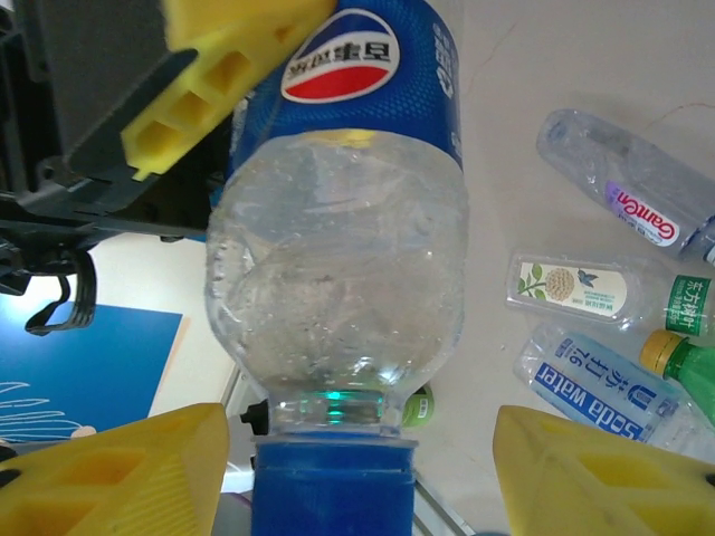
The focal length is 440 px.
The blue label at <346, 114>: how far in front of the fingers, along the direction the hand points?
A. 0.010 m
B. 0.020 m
B. 0.020 m

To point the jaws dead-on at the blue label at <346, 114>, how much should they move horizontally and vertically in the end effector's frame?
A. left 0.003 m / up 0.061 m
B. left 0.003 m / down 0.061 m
A. left 0.003 m / up 0.061 m

